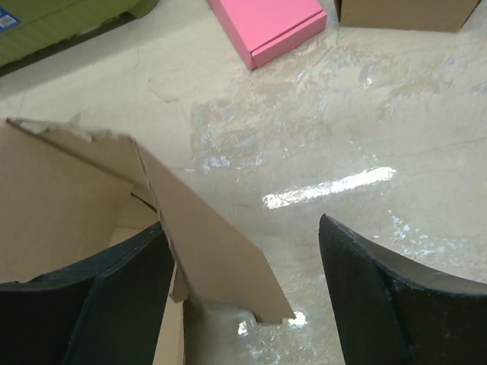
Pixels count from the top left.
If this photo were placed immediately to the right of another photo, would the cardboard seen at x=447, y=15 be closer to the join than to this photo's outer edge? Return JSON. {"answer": "no"}
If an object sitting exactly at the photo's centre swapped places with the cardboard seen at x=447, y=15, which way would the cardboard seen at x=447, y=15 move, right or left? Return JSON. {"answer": "left"}
